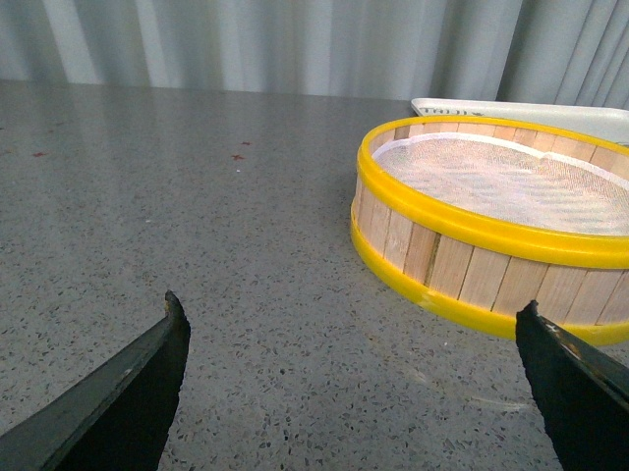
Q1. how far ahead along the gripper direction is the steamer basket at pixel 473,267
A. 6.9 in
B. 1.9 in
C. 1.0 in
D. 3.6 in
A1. D. 3.6 in

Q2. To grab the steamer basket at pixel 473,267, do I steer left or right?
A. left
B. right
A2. B. right

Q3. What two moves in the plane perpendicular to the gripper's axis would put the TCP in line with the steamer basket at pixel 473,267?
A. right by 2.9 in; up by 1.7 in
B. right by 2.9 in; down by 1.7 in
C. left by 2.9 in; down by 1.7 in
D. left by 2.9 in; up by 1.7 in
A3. B. right by 2.9 in; down by 1.7 in

